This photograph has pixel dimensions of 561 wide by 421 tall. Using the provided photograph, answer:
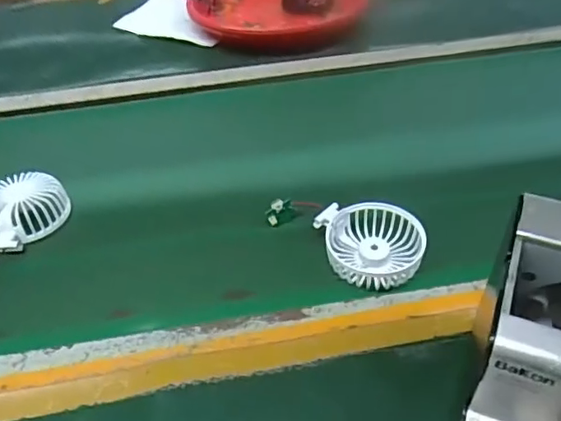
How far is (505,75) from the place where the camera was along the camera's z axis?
2.404 ft

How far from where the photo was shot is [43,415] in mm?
416

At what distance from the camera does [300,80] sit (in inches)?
31.10

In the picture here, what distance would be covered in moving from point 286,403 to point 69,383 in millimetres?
173

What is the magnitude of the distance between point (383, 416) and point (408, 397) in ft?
0.077

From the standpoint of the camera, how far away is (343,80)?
0.776 meters

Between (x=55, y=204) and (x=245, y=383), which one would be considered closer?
(x=245, y=383)

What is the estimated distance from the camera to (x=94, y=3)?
3.180 feet

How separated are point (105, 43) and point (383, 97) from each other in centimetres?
43.4

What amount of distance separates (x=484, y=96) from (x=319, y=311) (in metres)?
0.436

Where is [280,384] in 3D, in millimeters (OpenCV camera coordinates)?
(0, 133, 422)

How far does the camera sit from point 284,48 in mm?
842

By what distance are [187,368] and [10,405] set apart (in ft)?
0.450

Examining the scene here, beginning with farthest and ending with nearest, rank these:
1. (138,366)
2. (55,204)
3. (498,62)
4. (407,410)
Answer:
1. (498,62)
2. (55,204)
3. (138,366)
4. (407,410)

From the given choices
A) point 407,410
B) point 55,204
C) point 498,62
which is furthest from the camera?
point 498,62

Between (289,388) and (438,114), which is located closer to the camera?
(289,388)

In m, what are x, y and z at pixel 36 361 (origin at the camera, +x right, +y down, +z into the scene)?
(-0.200, 0.124, 0.452)

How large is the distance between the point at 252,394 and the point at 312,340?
0.213ft

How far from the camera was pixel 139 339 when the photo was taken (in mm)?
462

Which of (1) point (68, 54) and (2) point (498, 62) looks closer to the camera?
(2) point (498, 62)

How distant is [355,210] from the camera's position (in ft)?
1.726

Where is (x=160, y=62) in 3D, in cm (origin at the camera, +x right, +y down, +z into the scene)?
(-18.0, -22.3, 83.0)

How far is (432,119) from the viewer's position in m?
0.771
